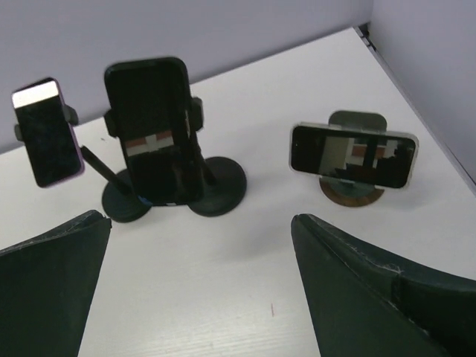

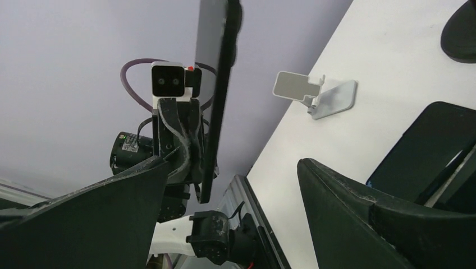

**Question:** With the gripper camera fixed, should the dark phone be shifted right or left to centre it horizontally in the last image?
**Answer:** left

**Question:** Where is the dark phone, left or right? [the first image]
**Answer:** left

